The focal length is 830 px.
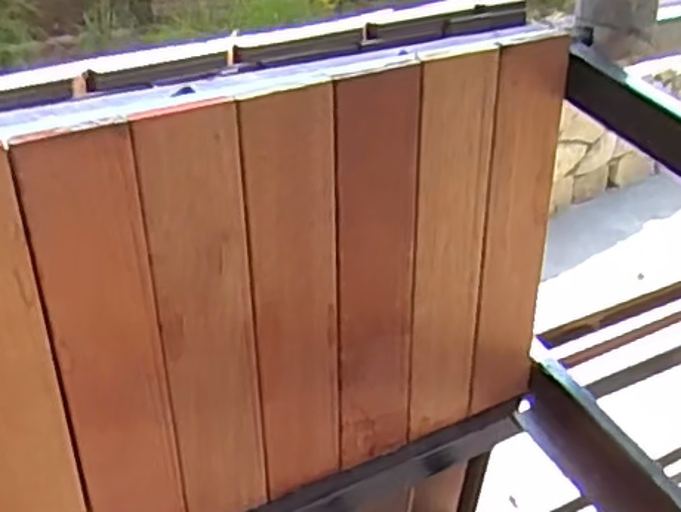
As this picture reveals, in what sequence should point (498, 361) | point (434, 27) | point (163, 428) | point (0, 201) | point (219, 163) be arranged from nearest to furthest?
point (0, 201) < point (219, 163) < point (163, 428) < point (434, 27) < point (498, 361)

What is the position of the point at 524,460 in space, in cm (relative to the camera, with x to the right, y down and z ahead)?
(21.6, 24.0, 97.7)

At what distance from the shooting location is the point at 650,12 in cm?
66.9

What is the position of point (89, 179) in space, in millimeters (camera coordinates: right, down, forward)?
(-144, -44, 474)

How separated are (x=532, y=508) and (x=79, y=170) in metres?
0.659

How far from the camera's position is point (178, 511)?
621 mm

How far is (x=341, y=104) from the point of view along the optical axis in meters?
0.540

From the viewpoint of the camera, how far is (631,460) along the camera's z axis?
2.258 ft

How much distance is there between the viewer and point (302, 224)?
55.7 cm

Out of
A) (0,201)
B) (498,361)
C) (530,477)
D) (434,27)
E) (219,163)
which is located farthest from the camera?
(530,477)

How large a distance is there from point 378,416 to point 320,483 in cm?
7.4

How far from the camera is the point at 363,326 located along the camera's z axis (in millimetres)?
633

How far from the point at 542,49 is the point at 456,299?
20.7 cm

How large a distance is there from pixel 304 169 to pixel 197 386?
0.559 ft

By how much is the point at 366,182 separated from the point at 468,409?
0.276m

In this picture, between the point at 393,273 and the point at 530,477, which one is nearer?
the point at 393,273

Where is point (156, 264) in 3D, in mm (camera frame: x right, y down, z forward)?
(-115, 5, 519)

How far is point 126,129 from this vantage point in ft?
1.550

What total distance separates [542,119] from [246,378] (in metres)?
0.295

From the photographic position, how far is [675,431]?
1501mm

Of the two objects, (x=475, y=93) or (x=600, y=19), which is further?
(x=600, y=19)

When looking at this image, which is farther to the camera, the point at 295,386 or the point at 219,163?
the point at 295,386

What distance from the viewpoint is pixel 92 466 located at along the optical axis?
56.6cm
